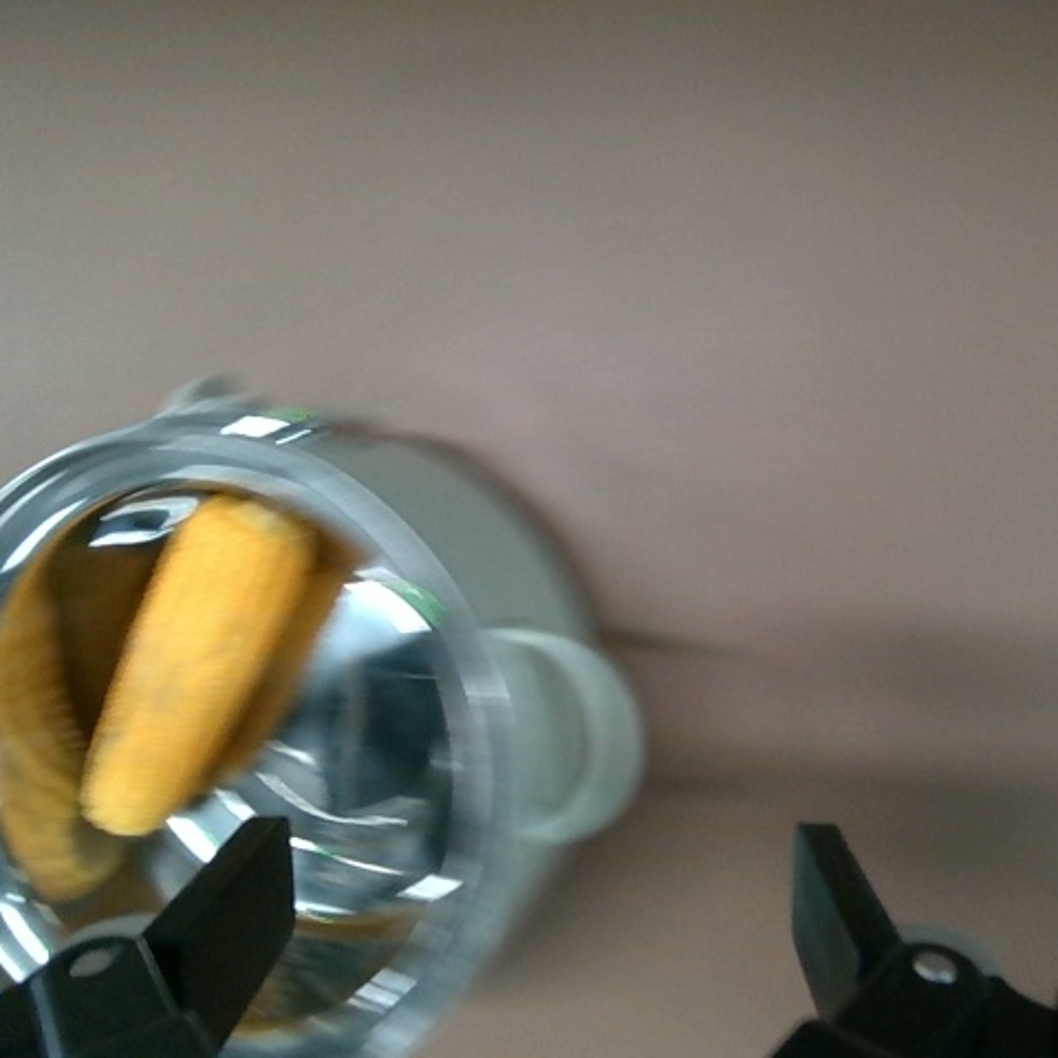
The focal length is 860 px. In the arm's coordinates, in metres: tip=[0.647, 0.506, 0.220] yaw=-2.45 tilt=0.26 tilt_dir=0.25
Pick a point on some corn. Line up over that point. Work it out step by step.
Corn: pixel (232, 571)
Going straight down, the gripper lands at: (696, 658)
Error right in the picture ~ -0.151 m
Error up in the picture ~ 0.047 m
Picture right, in the arm's axes = (cos(yaw), sin(yaw)) = (cos(-2.45), sin(-2.45)) = (-0.770, -0.638)
Picture up, in the arm's axes = (-sin(yaw), cos(yaw)) = (0.638, -0.770)
Move = error right * picture right + error up * picture up = -0.151 * (-0.770, -0.638) + 0.047 * (0.638, -0.770) = (0.146, 0.060) m
Goal = tip + move = (0.647, 0.506) + (0.146, 0.060) = (0.793, 0.566) m
Distance to move = sqrt(0.146**2 + 0.060**2) = 0.158 m
Lined up before the move (within 0.02 m)? 0.158 >= 0.02, so no
